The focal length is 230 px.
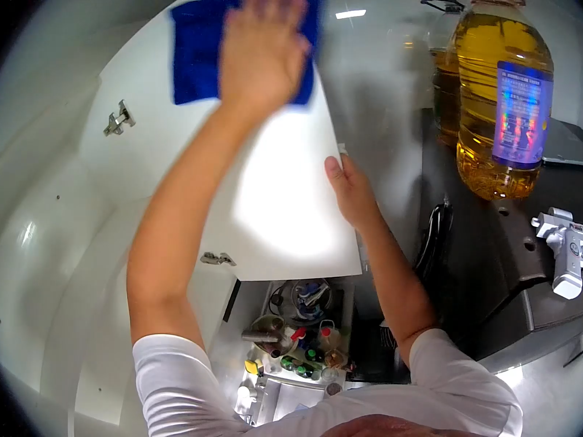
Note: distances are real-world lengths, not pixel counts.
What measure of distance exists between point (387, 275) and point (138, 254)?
0.371 metres

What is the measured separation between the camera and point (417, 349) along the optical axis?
27.3cm

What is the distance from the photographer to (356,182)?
347mm

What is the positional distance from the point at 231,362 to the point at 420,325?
113.1 centimetres

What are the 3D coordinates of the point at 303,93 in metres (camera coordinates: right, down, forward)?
(0.013, -0.160, 0.254)

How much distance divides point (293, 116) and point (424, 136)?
541 millimetres

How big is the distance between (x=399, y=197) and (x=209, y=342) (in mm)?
850

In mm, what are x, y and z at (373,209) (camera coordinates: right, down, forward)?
(134, -15, 352)

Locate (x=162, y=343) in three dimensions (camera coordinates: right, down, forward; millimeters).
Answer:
(-138, 128, 179)

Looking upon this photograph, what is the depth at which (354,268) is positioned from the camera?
531 millimetres

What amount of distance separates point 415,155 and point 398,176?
0.360 ft

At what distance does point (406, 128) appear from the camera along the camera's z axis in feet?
1.970

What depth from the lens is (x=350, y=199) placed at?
0.344m

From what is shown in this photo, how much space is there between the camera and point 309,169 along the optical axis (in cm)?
36.5

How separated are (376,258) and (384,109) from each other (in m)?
0.469

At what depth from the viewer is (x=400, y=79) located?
0.492 m

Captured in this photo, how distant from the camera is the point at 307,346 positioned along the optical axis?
1116 millimetres

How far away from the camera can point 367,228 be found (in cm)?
35.2
